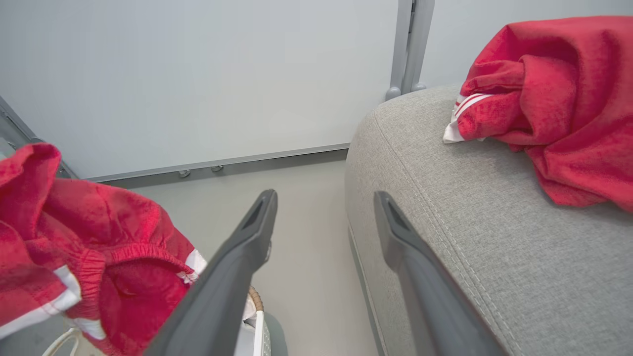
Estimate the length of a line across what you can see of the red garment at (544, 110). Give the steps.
True size ≈ 13.4 cm
Edges: (544, 21), (544, 190)
Size in the image = 190 − 21 = 169 px
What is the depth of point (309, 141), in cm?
72.9
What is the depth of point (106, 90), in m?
0.56
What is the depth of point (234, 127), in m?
0.67
